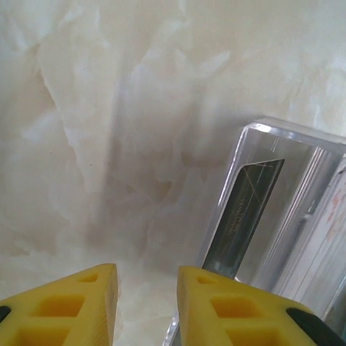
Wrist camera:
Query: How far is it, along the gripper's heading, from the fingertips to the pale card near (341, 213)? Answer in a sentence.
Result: The approach depth from the fingertips to the pale card near (341, 213) is about 5.5 centimetres.
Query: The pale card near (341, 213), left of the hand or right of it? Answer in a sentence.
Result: The pale card near (341, 213) is positioned to the gripper's right.
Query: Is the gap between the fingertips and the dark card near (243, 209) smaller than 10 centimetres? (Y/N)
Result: Y
